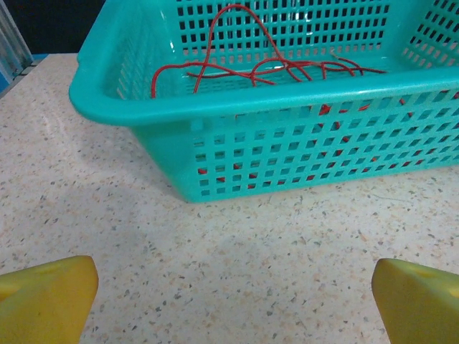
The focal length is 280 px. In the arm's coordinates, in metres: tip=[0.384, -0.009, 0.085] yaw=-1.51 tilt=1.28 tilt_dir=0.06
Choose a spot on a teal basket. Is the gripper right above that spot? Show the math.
Teal basket: pixel (234, 139)
Where the gripper would land: (234, 340)
Gap right in the picture ≈ 0.001 m
Gap up in the picture ≈ 0.075 m
Picture right, in the arm's axes = (cos(yaw), sin(yaw)) = (cos(-1.51), sin(-1.51)) = (0.061, -0.998)
Picture up, in the arm's axes = (-sin(yaw), cos(yaw)) = (0.998, 0.061)
Move = gap right * picture right + gap up * picture up = 0.001 * (0.061, -0.998) + 0.075 * (0.998, 0.061) = (0.075, 0.004) m
New position = tip + move = (0.384, -0.009) + (0.075, 0.004) = (0.459, -0.005) m
Length of the move = sqrt(0.075^2 + 0.004^2) = 0.075 m
Lined up (within 0.02 m)? 0.075 >= 0.02, so no
